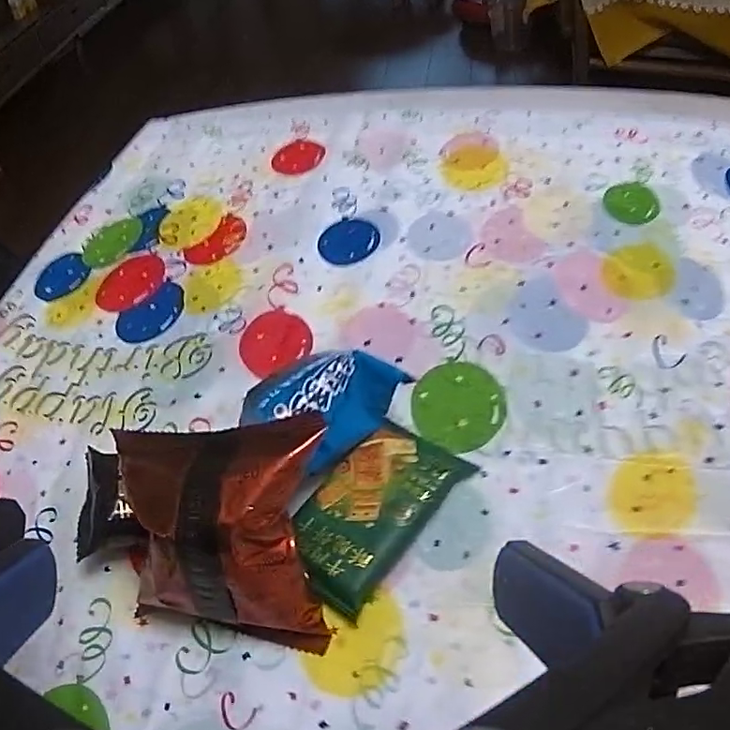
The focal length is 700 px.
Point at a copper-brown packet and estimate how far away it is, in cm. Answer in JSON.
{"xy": [207, 496], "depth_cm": 24.1}
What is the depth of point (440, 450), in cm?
30.6
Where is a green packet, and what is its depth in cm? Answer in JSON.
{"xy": [384, 491], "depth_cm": 29.1}
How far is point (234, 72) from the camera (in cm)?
239.2
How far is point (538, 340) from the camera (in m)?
0.337
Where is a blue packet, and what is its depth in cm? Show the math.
Pixel: (348, 385)
Edges: (285, 369), (371, 433)
Apparent span = √((371 - 285)² + (433 - 369)²) = 107 px
Actual span ≈ 4.7 cm
Distance = focal length × actual span / apparent span = 700 × 4.7 / 107 = 30.7 cm
